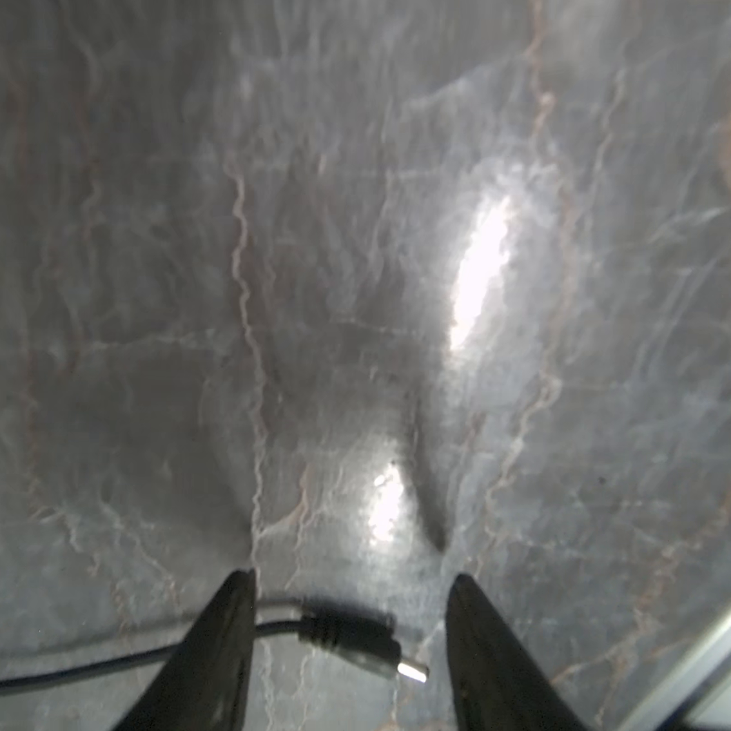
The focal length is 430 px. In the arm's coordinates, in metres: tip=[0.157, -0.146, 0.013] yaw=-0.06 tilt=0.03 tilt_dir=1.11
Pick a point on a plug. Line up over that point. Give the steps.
Plug: pixel (366, 642)
Going straight down, the gripper lands at: (347, 560)
Gap right in the image ≈ 0.004 m
Gap up in the image ≈ -0.024 m
Image right, in the arm's axes = (cos(yaw), sin(yaw)) = (cos(-0.06), sin(-0.06)) = (0.998, -0.060)
Image up, in the arm's axes = (-sin(yaw), cos(yaw)) = (0.060, 0.998)
Move = gap right · image right + gap up · image up = 0.004 · (0.998, -0.060) + (-0.024) · (0.060, 0.998) = (0.003, -0.024) m
Target = tip + move = (0.157, -0.146) + (0.003, -0.024) = (0.160, -0.170) m
Length of the move = √(0.003² + (-0.024)²) = 0.024 m
Lined up to begin with (within 0.02 m)? 0.024 ≥ 0.02, so no
